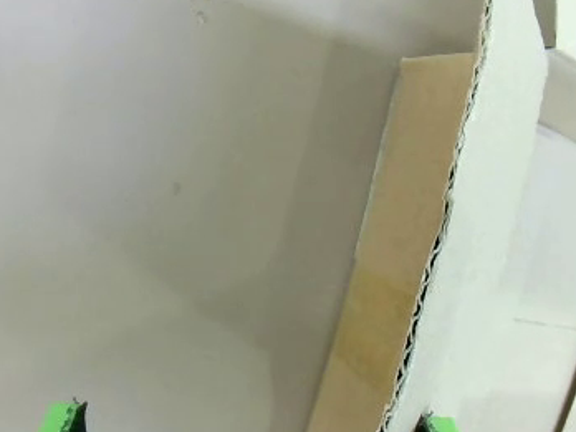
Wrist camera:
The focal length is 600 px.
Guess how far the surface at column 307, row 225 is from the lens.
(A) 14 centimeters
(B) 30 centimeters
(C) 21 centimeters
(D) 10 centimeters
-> B
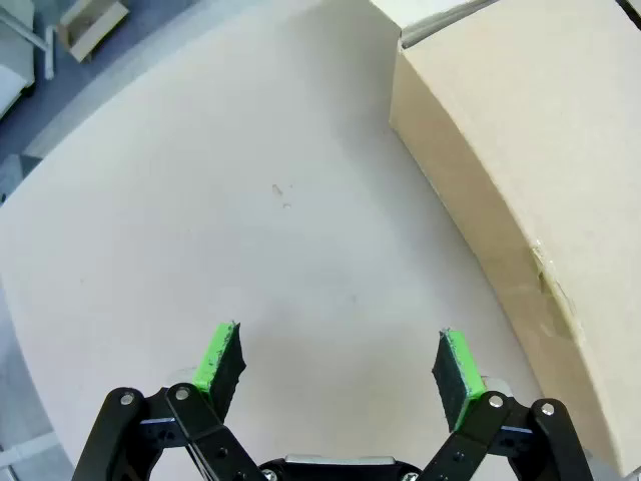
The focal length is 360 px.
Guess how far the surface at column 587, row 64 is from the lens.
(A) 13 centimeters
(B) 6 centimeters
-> A
